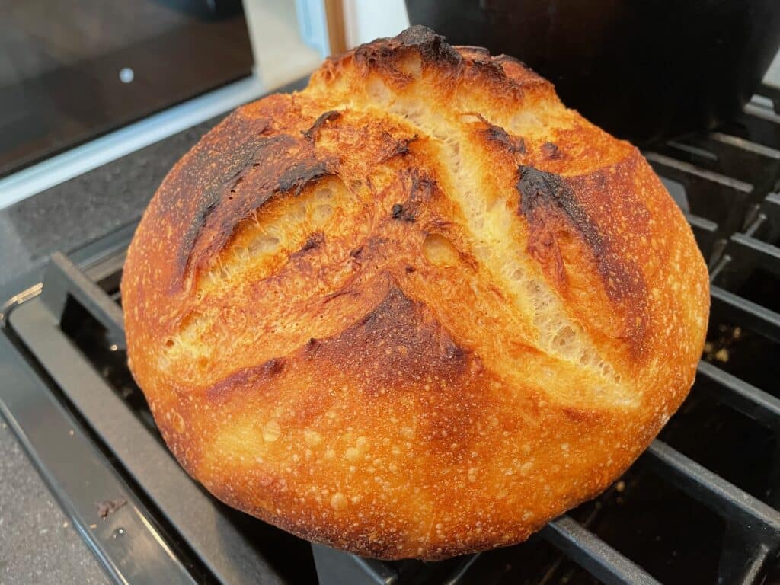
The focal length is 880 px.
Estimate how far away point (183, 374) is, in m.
0.34
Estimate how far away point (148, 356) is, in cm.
35.0
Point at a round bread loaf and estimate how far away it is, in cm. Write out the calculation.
Position in the image: (412, 303)
Opposite edges: (126, 318), (707, 289)
Span in the image = sqrt((707 - 126)**2 + (318 - 289)**2) = 582 px
Actual span ~ 22.0 cm
Depth = focal length * actual span / span in the image = 880 * 22.0 / 582 = 33.3 cm
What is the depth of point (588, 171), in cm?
36.0
